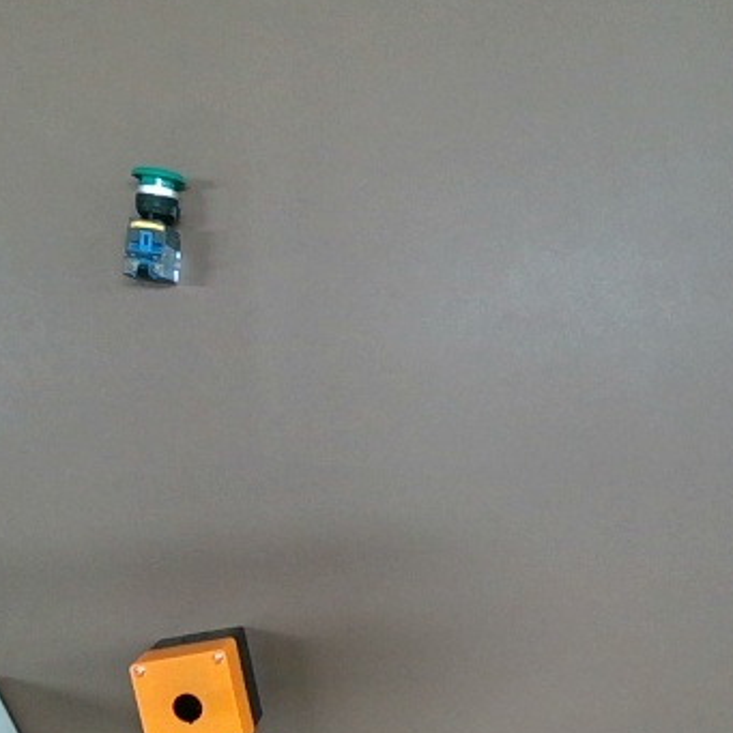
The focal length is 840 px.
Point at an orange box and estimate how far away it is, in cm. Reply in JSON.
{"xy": [194, 680], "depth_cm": 60.5}
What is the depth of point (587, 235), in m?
0.624
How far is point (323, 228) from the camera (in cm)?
62.7
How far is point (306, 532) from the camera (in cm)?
65.5
